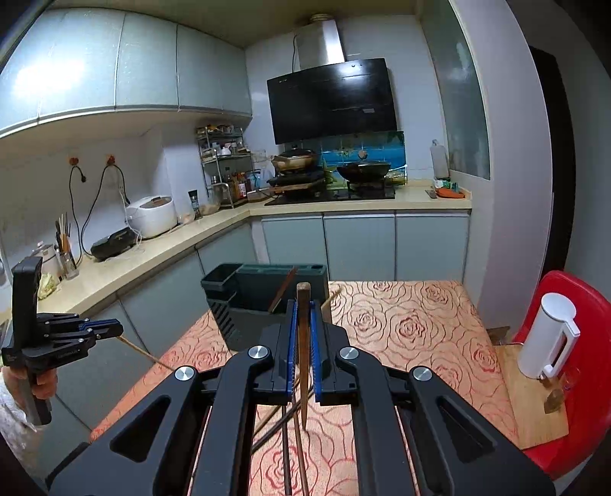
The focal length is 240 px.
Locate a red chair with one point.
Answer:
(590, 337)

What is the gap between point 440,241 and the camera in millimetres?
1002

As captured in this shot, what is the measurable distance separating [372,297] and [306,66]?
1567 millimetres

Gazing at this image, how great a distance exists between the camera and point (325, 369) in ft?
0.244

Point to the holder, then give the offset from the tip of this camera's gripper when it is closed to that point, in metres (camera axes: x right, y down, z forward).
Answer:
(264, 301), offset (-0.069, 0.053, 0.269)

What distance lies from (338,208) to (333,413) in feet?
3.203

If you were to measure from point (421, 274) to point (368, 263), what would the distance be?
0.291m

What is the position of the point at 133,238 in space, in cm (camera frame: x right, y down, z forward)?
(-86.6, -6.0, 97.3)

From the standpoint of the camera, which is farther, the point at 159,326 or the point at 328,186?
the point at 328,186

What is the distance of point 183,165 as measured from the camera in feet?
4.188

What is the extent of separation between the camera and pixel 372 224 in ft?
3.613

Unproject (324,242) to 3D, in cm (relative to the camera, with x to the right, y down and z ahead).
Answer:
(10.9, -4.4, 123.4)

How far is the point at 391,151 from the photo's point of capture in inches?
55.36

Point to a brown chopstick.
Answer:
(304, 343)

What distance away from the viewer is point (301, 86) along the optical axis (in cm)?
130.7

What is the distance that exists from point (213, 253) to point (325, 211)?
0.589 metres

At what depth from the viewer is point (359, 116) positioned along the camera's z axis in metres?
1.285

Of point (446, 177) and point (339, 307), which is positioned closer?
point (339, 307)

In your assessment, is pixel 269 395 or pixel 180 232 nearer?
pixel 269 395

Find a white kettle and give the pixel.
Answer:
(546, 340)

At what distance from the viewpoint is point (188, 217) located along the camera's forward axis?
4.136 ft
